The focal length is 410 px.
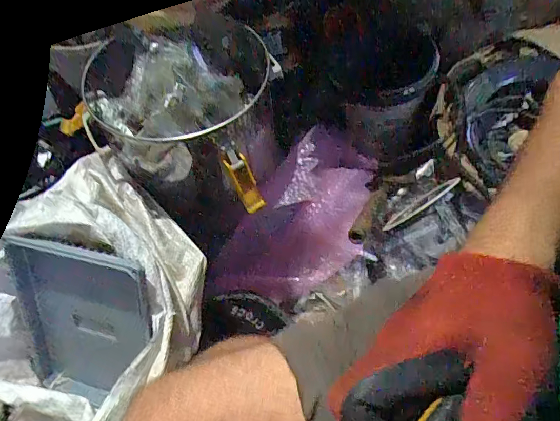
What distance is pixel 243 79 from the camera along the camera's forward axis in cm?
76.8

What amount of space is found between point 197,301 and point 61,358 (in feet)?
0.754

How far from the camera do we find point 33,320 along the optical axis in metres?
0.603

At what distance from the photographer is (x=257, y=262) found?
78.7cm

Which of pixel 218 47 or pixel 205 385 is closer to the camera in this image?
pixel 205 385

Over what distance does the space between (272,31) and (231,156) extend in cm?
30.9

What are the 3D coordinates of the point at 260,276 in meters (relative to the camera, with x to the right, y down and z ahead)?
(-0.038, 0.129, 0.791)

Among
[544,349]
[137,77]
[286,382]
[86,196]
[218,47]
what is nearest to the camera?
[544,349]

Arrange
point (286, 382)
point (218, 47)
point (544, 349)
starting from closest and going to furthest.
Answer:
point (544, 349) < point (286, 382) < point (218, 47)

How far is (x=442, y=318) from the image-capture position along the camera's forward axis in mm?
210

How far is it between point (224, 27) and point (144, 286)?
45.1 centimetres

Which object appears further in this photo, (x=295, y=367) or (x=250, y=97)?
(x=250, y=97)

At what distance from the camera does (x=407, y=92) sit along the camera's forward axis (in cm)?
82.2

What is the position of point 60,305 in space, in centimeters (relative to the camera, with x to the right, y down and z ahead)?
(-31.9, 13.7, 58.8)

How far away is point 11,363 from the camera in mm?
606

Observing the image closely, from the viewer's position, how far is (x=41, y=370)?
24.68 inches

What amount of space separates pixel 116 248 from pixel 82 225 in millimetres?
52

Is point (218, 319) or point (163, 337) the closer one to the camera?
point (163, 337)

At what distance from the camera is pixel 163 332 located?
520 mm

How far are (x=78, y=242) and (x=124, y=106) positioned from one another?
22.7cm

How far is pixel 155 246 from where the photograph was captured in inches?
23.90

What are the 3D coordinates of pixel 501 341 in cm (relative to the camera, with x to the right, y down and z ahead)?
(10.6, 6.3, 19.4)

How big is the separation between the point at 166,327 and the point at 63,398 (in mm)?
164
